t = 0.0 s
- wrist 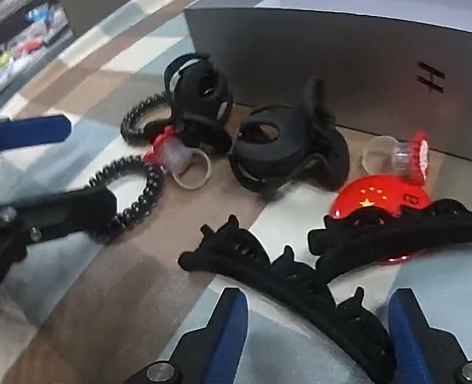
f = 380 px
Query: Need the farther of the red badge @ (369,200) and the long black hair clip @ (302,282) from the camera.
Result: red badge
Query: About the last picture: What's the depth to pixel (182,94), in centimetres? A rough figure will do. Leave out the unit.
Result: 18
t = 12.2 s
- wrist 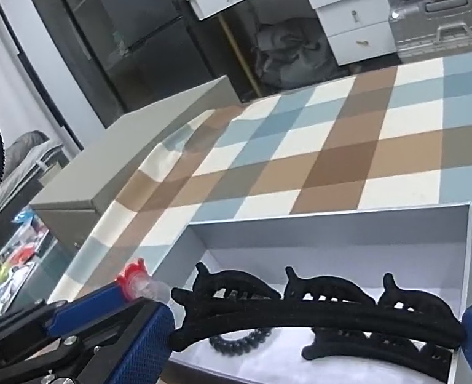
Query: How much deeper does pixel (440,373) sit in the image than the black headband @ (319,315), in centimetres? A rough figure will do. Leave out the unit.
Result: 3
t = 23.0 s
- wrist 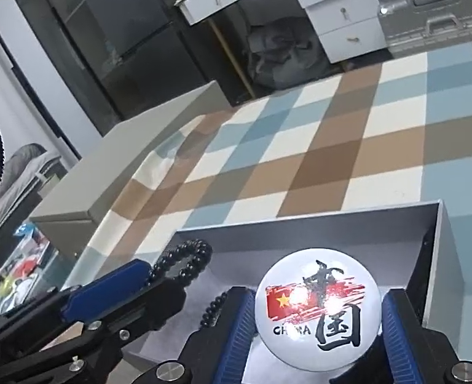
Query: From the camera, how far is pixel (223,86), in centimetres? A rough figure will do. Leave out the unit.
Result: 210
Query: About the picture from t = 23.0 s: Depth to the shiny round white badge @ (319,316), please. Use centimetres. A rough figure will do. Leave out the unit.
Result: 11
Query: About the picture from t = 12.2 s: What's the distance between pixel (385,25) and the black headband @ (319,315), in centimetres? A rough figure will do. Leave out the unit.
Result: 165
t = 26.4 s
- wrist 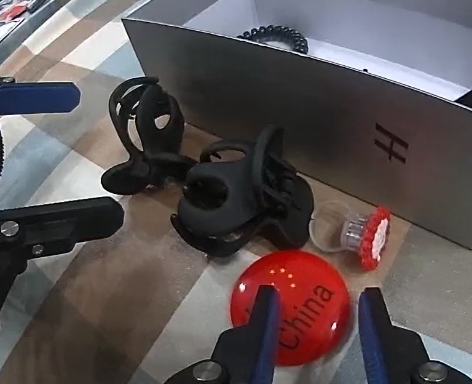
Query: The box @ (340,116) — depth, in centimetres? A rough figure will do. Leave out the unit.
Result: 12
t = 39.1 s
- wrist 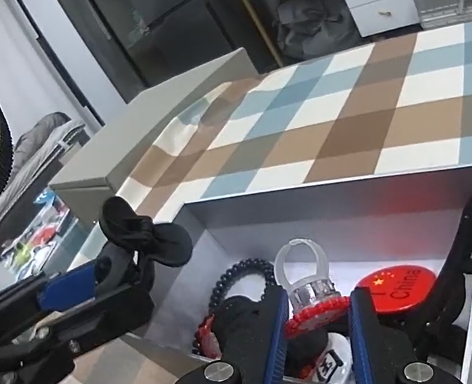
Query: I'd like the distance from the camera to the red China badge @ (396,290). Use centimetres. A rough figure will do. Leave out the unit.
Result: 16
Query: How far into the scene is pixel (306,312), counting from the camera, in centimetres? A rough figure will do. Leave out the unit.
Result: 13
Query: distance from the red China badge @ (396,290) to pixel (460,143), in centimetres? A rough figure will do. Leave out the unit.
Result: 13
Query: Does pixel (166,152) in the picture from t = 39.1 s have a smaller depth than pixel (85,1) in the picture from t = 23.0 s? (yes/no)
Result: yes
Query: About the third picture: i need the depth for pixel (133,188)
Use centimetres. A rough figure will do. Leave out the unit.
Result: 55
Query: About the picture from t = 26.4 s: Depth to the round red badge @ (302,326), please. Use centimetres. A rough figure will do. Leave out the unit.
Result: 12
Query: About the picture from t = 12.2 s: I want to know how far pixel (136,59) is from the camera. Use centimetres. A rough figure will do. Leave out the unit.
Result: 222
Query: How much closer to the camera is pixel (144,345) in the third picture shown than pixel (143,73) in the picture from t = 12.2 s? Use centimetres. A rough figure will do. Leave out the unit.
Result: 205
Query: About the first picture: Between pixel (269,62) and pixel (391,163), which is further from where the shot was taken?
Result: pixel (269,62)
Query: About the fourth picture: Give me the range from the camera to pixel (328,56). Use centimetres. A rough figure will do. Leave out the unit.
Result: 21
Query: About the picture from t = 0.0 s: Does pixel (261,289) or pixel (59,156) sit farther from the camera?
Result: pixel (59,156)
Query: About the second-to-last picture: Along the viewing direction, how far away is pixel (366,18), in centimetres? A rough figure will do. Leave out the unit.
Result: 18
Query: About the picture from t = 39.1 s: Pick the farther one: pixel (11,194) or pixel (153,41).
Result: pixel (153,41)
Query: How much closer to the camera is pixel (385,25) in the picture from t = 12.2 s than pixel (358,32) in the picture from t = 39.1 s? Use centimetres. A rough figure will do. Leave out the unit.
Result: 23
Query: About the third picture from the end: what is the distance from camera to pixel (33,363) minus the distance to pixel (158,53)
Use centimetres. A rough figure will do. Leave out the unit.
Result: -192
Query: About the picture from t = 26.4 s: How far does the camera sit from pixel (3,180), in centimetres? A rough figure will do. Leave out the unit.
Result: 23
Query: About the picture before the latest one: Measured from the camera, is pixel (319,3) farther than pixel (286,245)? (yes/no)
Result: yes
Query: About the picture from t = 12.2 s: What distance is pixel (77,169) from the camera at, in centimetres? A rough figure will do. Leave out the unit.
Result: 74
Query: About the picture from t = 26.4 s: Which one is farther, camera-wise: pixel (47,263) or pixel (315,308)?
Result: pixel (47,263)
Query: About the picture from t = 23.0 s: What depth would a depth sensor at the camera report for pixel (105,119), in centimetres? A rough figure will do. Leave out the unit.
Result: 279
